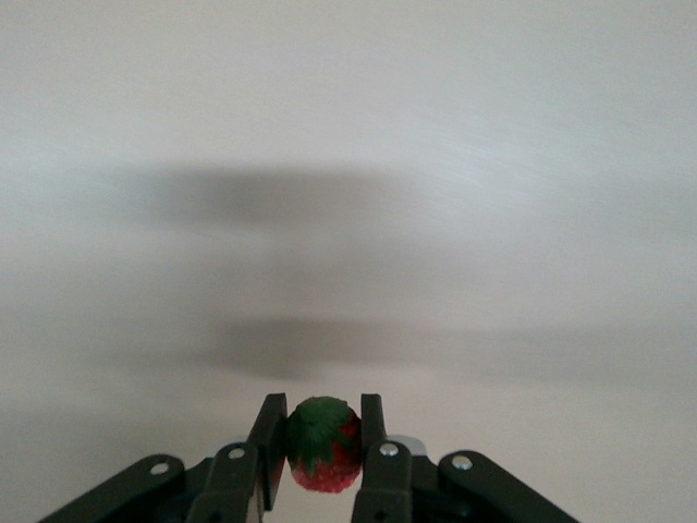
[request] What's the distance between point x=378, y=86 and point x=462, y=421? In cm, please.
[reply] about 20.5 cm
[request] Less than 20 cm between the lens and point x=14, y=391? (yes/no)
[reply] no
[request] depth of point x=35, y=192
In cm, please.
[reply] about 24.7 cm
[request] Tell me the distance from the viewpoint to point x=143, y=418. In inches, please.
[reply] about 10.8 in
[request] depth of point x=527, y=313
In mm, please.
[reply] about 247 mm
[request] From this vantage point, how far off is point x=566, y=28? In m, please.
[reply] about 0.216 m
